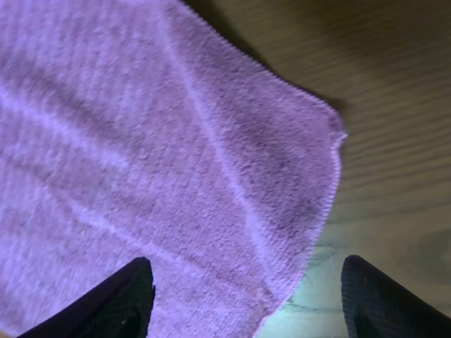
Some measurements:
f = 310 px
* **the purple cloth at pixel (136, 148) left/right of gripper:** Left.
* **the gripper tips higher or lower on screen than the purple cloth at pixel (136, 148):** Lower.
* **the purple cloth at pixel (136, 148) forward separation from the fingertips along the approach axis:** 0.113 m.
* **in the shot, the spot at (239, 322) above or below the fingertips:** Below.
